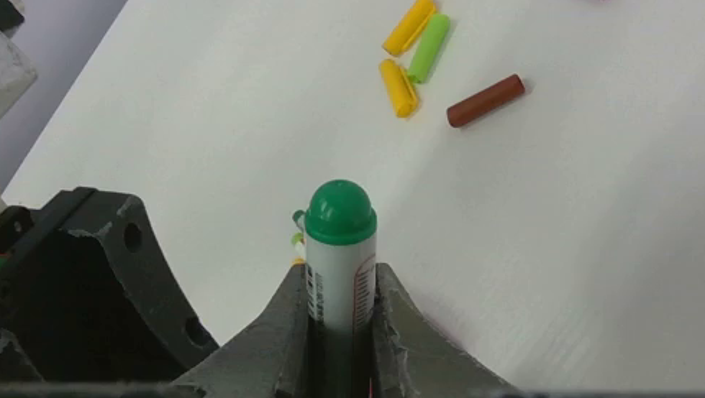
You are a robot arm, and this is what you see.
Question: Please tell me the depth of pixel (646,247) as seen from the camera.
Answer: Estimated at 0.258 meters.

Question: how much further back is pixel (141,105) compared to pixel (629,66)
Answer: That's about 0.264 meters.

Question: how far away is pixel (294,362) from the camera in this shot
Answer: I'd estimate 0.087 meters.

